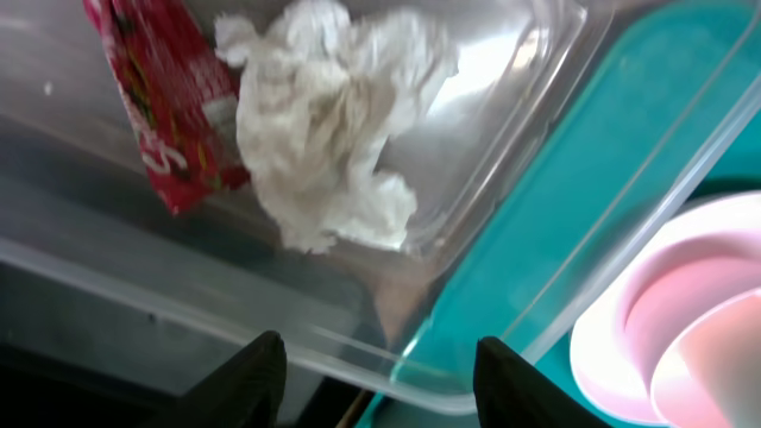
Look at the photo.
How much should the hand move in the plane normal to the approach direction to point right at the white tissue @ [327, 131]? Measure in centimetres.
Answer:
Move 2.3cm to the left and 3.1cm up.
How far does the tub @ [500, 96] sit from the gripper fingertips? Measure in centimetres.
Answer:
My estimate: 15.9cm.
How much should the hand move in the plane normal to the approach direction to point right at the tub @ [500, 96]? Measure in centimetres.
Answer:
It's 6.3cm to the right and 3.9cm up.
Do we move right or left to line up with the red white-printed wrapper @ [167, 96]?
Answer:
Pretty sure it's left.
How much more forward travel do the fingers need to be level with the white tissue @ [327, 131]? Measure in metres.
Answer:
About 0.097m along the axis.
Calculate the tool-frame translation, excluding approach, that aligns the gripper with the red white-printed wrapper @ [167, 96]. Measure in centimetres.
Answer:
Go 9.2cm to the left and 4.5cm up.
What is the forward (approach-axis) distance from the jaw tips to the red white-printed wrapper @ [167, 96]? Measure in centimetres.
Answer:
10.1cm in the pointing direction.
